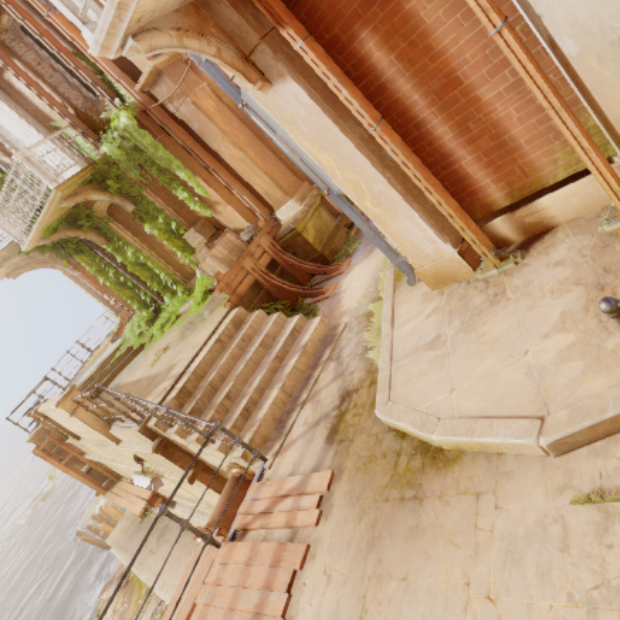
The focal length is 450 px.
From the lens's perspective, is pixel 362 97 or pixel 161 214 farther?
pixel 161 214

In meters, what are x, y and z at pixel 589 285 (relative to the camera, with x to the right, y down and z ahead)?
(2.56, -0.23, 3.96)

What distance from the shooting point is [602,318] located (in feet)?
12.0

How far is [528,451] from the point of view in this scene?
11.8 ft

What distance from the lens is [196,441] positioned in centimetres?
762

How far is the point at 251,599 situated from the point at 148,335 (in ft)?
39.0

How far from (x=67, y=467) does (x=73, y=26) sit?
1443cm

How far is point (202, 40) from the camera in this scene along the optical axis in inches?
168

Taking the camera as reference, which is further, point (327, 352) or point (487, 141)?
point (327, 352)

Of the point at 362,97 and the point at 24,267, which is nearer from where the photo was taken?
the point at 362,97

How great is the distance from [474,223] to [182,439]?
583cm

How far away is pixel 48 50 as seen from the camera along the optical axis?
1127cm

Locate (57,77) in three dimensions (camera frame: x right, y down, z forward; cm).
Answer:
(-639, -597, 1144)

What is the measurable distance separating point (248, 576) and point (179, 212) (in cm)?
1008

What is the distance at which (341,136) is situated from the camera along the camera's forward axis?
4.86 m

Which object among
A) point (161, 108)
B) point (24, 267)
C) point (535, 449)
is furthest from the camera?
point (24, 267)

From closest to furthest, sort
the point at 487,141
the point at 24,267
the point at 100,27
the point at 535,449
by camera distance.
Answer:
the point at 535,449
the point at 100,27
the point at 487,141
the point at 24,267

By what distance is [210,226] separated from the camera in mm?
12862

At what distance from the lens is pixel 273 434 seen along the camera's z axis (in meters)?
7.21

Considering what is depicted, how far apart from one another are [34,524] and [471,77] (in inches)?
2386

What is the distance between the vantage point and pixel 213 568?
6.04m

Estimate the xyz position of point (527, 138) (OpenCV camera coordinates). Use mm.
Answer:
(2253, -1787, 4366)

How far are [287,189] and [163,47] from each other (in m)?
6.79
